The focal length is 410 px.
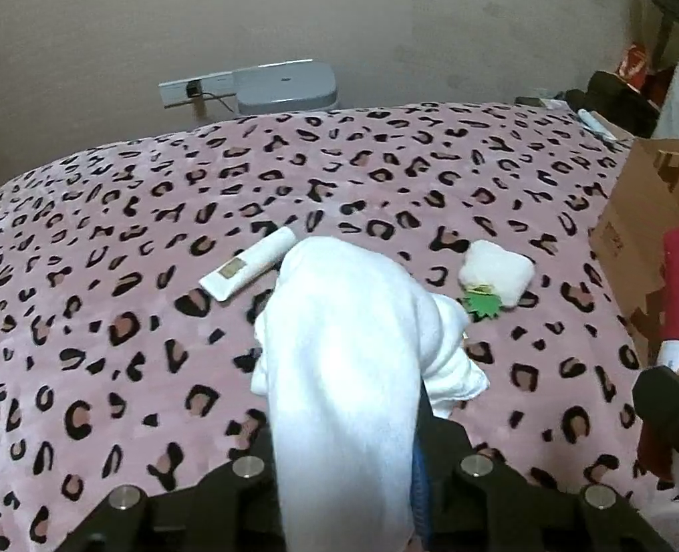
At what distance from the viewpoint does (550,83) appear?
4.127 ft

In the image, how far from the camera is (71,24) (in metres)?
0.919

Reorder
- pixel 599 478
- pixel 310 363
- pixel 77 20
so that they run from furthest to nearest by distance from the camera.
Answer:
pixel 77 20
pixel 599 478
pixel 310 363

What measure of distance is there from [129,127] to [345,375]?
1472mm

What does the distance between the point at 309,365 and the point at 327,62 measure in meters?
1.289

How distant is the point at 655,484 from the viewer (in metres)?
0.254

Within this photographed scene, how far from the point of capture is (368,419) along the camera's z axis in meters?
0.087

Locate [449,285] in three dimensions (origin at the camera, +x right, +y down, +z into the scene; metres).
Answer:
(0.109, 0.010, 0.402)

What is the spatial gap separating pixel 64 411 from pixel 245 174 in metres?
0.384

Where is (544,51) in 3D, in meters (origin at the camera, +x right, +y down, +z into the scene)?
(0.707, -0.795, 1.163)

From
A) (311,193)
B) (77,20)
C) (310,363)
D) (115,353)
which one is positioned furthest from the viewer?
(77,20)

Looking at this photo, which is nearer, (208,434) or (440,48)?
(208,434)

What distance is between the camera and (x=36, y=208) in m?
0.555

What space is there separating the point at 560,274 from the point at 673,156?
0.195m

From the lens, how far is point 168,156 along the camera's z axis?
0.608 metres

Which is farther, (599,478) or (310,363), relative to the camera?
(599,478)

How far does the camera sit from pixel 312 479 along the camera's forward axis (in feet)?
0.230

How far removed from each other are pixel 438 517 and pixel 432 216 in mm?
433

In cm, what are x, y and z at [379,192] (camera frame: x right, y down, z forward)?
(5.0, -10.4, 50.8)

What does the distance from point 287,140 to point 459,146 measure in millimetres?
265

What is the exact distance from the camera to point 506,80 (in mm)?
1254

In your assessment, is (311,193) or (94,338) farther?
(311,193)

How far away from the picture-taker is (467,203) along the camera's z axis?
1.588ft
